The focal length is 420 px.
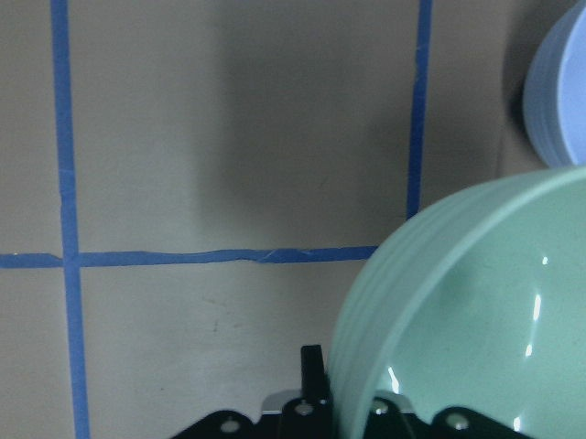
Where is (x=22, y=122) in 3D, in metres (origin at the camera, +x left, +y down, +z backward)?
(0.172, -0.063, -0.267)

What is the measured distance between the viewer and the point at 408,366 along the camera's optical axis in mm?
174

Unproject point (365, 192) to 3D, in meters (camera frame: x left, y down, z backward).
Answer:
(-0.052, -0.021, -0.311)

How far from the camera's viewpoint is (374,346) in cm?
11.3

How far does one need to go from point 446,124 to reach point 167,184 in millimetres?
205

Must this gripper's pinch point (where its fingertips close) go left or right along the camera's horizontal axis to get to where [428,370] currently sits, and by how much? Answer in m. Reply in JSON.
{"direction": "right", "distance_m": 0.043}

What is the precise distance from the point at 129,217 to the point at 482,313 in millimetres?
223

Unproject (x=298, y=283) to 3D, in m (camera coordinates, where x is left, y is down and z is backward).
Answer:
(-0.002, 0.046, -0.313)

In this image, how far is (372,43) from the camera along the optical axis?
0.29m

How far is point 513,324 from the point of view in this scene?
0.580 feet

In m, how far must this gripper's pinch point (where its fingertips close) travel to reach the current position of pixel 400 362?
0.03

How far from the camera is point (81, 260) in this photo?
0.936 feet

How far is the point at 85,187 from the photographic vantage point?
27.9cm

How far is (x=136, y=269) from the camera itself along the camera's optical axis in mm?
292

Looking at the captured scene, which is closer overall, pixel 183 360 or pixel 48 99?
pixel 48 99

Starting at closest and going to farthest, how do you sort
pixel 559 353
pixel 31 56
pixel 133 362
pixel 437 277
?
pixel 437 277
pixel 559 353
pixel 31 56
pixel 133 362

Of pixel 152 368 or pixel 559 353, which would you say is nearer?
pixel 559 353

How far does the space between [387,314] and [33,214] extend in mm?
255

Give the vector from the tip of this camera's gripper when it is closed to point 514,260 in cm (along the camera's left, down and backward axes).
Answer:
(-7.5, -4.2, -1.0)

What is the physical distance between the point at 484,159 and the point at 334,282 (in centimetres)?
14.7

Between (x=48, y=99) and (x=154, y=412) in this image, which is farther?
(x=154, y=412)

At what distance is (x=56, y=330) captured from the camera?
0.29 meters

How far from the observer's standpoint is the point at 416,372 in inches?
6.92

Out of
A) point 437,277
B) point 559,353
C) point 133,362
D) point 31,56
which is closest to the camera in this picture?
point 437,277

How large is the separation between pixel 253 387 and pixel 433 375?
0.583 feet

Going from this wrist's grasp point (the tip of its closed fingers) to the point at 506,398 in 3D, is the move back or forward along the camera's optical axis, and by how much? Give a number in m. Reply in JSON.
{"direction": "forward", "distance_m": 0.021}

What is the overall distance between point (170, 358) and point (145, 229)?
0.10 m
